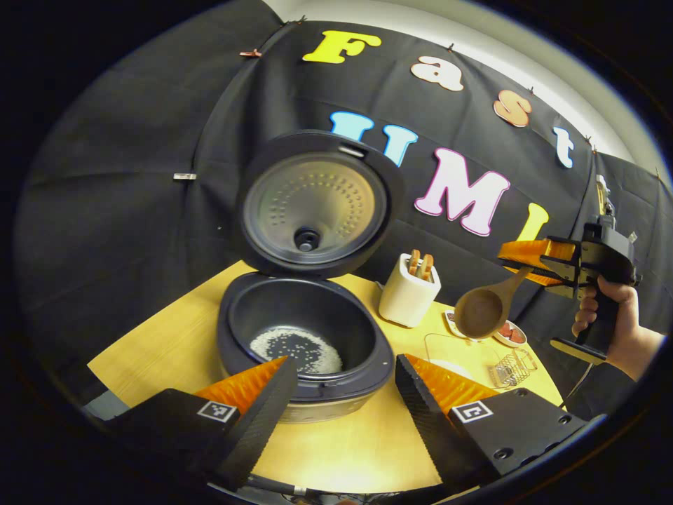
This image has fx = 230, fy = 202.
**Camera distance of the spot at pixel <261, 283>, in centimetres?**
~31.9cm

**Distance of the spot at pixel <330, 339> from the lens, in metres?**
~0.367m

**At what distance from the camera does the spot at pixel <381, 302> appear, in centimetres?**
~60.5cm

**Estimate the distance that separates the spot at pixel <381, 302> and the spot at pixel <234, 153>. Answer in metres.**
~0.808m

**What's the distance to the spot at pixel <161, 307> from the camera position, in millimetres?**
~730mm

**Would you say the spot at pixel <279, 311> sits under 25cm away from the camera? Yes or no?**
No

